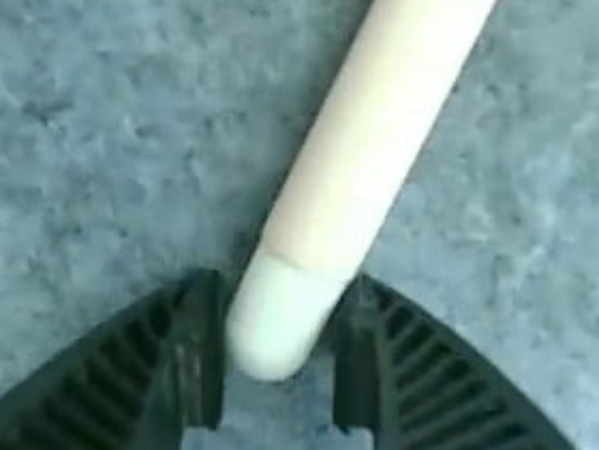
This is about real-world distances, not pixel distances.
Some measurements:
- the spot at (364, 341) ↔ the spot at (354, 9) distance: 1.5 in
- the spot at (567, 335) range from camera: 4.8 in
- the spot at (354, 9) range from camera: 4.4 in
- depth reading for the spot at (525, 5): 4.4 in
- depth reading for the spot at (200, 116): 4.5 in
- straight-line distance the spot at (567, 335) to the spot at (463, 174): 1.0 in
